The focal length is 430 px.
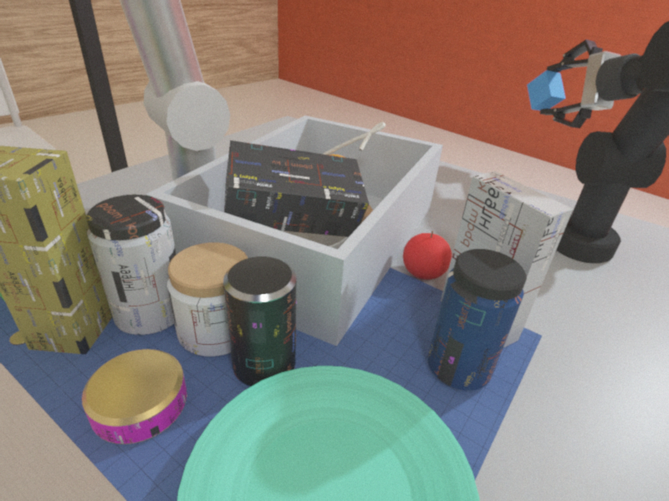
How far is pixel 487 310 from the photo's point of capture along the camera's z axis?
0.382m

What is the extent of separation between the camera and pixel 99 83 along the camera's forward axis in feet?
4.741

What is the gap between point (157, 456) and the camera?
373 millimetres

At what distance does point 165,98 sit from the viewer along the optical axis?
584mm

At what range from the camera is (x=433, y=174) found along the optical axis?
71.2 centimetres

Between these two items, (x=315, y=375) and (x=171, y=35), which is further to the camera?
(x=171, y=35)

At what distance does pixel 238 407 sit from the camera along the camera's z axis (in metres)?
0.394

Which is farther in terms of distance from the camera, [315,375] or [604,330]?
[604,330]

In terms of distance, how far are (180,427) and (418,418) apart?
21.9cm

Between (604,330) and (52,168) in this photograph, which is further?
(604,330)

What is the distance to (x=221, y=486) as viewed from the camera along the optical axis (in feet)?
1.128

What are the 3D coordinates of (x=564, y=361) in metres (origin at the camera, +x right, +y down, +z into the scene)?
(0.262, 0.127, 0.493)

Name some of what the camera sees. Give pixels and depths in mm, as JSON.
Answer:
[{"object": "block", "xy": [546, 90], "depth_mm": 839}, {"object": "jar", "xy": [475, 317], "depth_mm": 390}, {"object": "box", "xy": [294, 189], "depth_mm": 515}]

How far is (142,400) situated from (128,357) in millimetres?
56

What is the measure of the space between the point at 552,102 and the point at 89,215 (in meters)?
0.835

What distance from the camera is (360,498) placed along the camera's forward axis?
350 mm

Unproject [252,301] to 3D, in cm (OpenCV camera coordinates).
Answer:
(-6.9, 4.4, 36.8)

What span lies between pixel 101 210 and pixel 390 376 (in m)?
0.340
